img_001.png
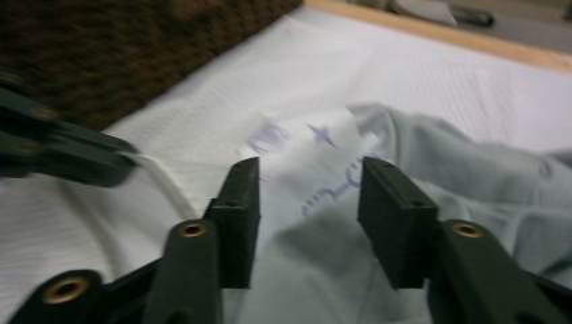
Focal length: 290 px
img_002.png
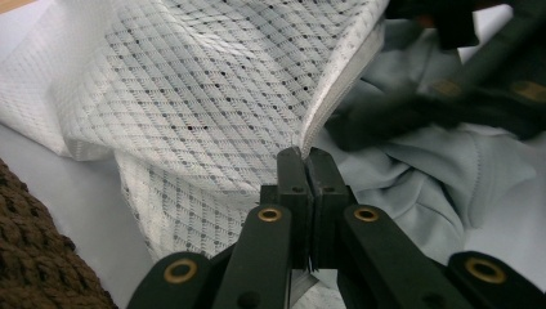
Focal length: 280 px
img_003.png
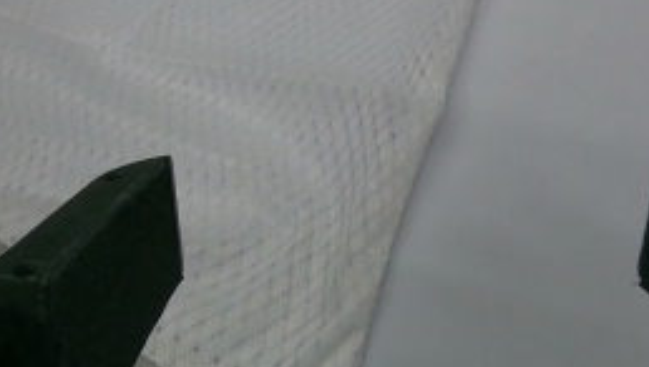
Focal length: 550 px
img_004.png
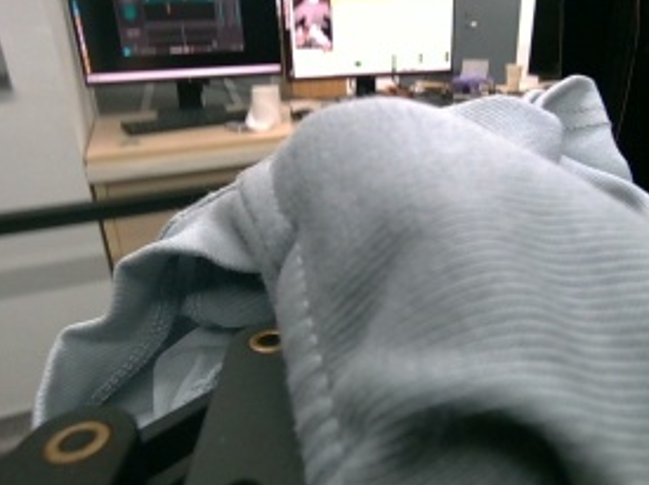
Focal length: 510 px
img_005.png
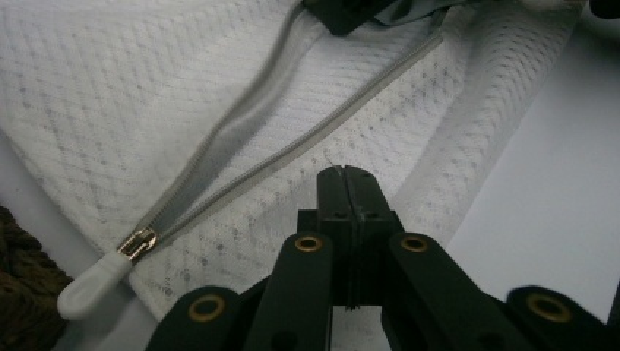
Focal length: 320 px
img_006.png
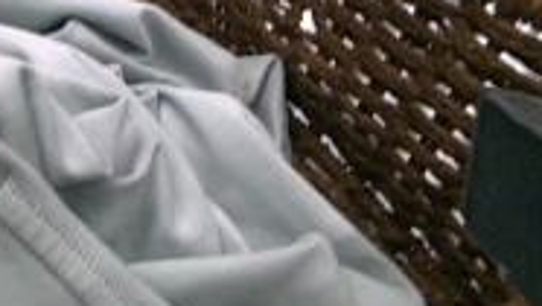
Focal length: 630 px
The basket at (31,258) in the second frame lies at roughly 11 cm from the camera.
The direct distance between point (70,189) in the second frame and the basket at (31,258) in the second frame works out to 7 cm.
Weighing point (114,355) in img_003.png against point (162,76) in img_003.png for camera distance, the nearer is point (114,355) in img_003.png.
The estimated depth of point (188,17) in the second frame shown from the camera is 16 cm.
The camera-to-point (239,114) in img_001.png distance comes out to 25 cm.
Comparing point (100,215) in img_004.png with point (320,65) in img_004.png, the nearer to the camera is point (100,215) in img_004.png.
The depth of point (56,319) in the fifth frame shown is 9 cm.
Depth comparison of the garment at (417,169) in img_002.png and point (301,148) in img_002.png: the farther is the garment at (417,169) in img_002.png.
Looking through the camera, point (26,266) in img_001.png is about 17 cm away.
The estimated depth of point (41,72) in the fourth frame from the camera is 115 cm.
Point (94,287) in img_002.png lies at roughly 13 cm from the camera.
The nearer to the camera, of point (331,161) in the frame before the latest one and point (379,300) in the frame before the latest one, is point (379,300) in the frame before the latest one.
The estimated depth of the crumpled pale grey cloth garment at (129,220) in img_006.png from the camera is 16 cm.
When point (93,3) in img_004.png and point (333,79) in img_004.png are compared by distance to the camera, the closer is point (93,3) in img_004.png.
